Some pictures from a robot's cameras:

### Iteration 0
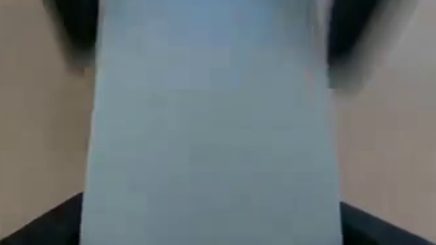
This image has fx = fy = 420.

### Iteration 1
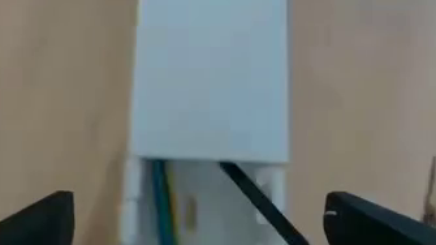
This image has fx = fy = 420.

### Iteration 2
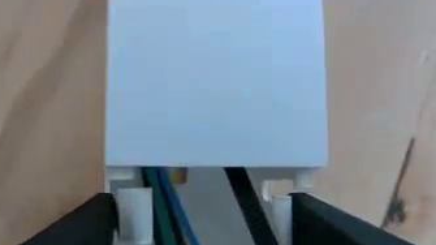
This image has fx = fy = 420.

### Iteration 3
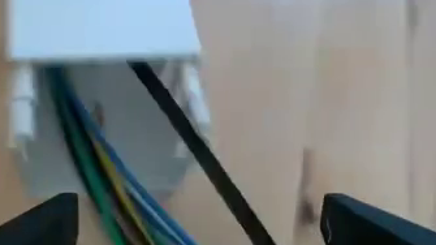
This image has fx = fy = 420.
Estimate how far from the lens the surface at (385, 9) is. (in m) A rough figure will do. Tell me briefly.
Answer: Approximately 0.23 metres.
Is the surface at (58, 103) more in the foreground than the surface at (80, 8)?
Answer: No
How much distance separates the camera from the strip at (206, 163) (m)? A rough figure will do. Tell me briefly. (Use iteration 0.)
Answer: It's roughly 0.08 metres from the lens.
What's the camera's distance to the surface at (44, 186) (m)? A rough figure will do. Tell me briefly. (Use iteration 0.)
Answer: The depth is 0.15 metres.
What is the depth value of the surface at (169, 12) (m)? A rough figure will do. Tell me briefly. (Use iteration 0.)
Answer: The camera is 0.10 metres from the surface at (169, 12).
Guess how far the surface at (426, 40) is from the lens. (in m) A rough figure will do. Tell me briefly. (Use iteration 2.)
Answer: It's roughly 0.17 metres from the lens.
